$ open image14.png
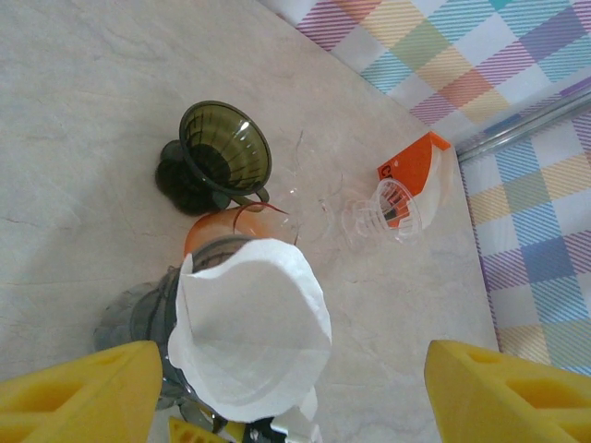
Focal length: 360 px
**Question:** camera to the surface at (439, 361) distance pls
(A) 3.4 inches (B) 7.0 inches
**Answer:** A

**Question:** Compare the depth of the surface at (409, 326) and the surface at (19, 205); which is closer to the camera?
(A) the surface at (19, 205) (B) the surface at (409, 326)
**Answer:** A

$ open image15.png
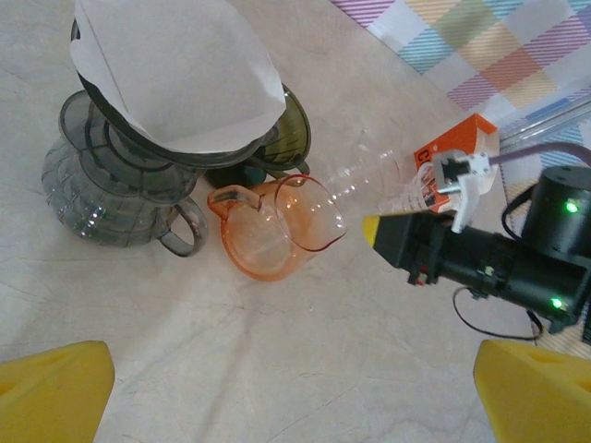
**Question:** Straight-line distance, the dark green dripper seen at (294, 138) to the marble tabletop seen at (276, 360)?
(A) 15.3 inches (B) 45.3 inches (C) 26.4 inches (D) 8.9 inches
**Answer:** D

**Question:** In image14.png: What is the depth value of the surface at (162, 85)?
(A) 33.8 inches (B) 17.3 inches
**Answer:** B

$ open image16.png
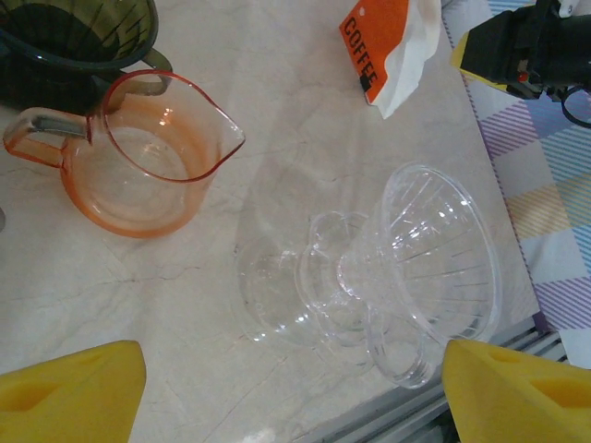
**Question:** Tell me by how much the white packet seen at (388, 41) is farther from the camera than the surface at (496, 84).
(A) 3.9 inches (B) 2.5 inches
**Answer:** A

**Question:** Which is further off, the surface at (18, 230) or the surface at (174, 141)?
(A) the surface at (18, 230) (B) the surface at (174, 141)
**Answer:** B

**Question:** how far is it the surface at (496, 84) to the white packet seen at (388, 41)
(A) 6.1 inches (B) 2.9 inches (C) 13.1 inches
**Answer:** A

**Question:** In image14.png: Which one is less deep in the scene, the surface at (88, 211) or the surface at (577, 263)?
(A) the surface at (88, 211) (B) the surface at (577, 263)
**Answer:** A

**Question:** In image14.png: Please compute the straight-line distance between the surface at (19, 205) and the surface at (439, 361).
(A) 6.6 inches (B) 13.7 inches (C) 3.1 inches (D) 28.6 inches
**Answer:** B

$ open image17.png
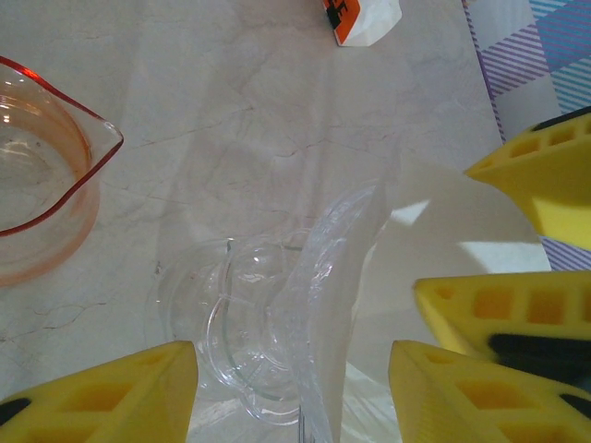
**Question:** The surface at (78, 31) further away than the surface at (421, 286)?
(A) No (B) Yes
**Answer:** B

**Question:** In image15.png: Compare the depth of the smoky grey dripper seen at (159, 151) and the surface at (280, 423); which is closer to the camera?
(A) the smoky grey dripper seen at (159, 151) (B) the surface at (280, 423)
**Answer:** A

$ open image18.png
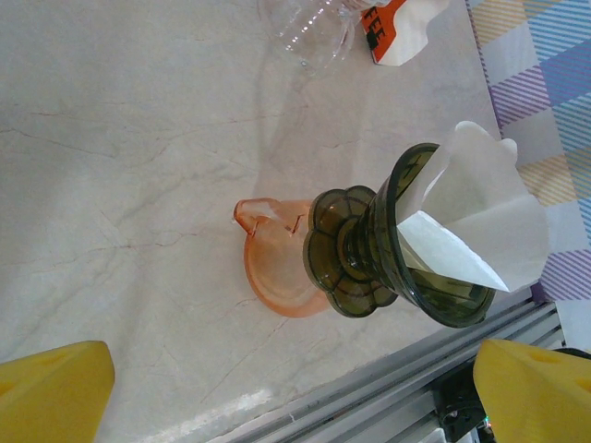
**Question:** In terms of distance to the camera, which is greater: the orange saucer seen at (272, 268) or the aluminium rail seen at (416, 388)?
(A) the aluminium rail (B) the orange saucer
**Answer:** A

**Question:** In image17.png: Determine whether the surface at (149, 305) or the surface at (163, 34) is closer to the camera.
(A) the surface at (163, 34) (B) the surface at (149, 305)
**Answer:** B

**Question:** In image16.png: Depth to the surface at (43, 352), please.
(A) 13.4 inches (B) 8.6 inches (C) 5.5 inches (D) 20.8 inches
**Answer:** B

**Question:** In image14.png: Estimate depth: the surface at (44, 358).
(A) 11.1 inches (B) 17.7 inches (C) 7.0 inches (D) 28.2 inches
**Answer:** A

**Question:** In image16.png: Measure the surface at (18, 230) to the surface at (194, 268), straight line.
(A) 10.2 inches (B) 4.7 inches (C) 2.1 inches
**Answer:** B

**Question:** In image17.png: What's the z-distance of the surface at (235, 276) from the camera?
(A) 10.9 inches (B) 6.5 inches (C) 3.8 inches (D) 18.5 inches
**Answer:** A

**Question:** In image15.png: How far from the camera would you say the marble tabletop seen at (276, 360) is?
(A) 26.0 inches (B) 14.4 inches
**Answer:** B

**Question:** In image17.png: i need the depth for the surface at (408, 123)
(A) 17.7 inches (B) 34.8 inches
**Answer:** A

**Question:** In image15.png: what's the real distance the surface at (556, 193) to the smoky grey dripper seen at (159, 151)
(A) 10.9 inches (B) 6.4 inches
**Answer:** A

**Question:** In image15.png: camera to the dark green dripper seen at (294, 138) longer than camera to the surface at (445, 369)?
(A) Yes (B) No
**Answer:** B

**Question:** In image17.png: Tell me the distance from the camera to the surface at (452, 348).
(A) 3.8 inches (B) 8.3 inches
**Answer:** A

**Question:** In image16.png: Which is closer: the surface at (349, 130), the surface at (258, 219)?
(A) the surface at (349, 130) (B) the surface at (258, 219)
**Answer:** B

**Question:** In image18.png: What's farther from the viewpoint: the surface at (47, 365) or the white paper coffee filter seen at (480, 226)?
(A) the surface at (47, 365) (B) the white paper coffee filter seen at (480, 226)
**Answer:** B

